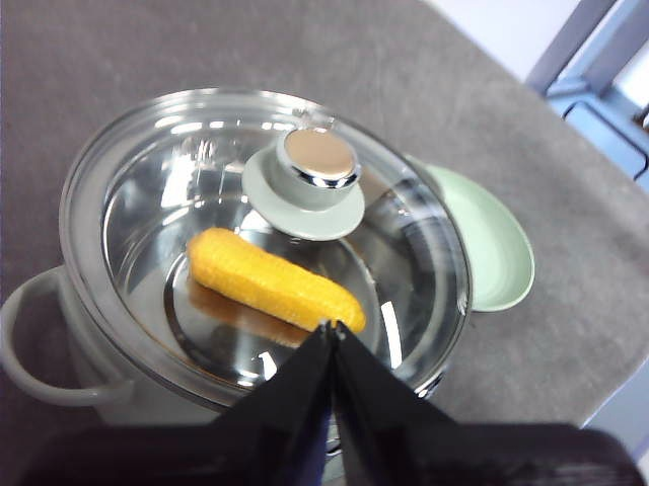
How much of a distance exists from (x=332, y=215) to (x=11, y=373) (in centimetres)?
15.9

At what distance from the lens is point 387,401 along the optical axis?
8.6 cm

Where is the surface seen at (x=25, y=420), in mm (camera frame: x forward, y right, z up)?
(293, -195, -113)

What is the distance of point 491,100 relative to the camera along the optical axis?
0.79m

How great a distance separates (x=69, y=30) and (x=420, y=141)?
0.45 m

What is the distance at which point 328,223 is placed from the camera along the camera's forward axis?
24.1 centimetres

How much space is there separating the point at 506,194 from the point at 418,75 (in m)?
0.27

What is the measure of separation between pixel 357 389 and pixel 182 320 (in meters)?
0.24

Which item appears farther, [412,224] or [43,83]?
[43,83]

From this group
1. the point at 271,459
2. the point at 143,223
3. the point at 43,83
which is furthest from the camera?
the point at 43,83

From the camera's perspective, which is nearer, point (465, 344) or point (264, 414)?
point (264, 414)

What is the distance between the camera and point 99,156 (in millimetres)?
268

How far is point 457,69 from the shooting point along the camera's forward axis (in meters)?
0.82

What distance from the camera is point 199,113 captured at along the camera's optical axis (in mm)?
321

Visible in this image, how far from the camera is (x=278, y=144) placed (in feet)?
0.77

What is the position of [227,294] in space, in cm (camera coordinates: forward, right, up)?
(30.5, -6.9, -3.4)

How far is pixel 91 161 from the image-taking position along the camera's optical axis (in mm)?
263

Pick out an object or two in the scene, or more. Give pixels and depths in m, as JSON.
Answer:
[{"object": "corn", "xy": [274, 280], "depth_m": 0.297}]
